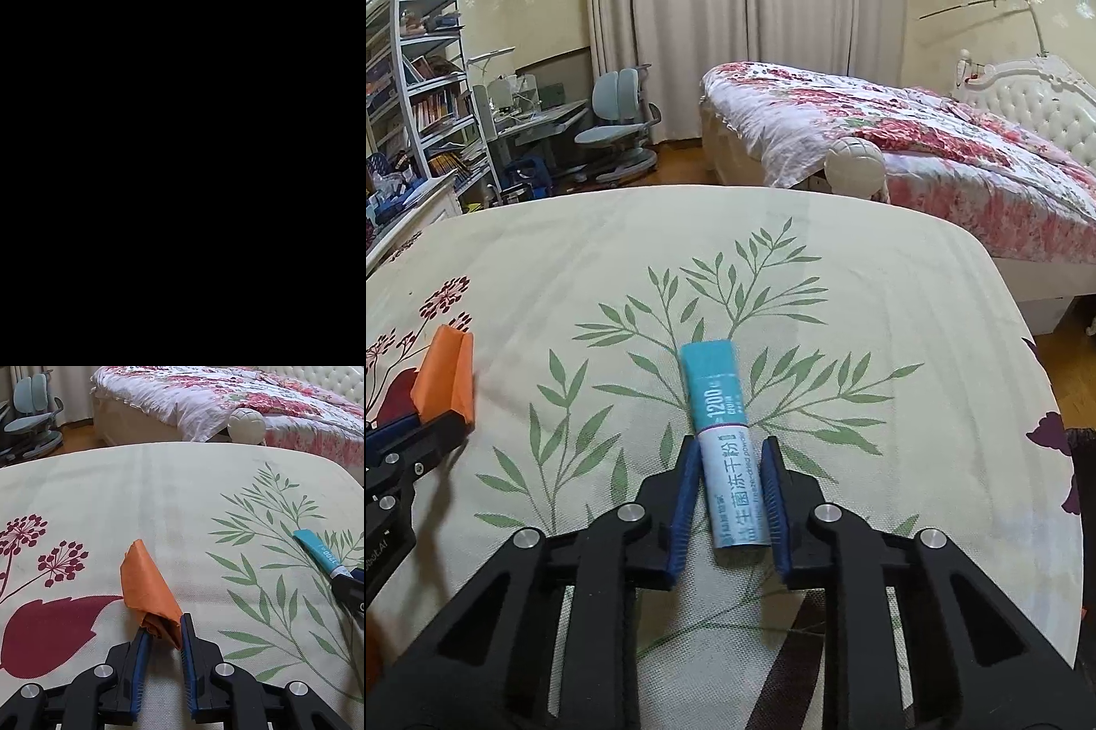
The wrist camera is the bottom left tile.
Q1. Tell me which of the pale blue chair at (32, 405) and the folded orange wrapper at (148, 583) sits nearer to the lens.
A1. The folded orange wrapper

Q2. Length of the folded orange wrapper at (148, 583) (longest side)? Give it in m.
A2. About 0.051 m

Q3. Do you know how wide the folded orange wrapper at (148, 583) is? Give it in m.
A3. About 0.019 m

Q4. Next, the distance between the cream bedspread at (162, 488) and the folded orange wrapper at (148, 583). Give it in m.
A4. About 0.146 m

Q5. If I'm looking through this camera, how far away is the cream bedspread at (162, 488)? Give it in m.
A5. About 0.228 m

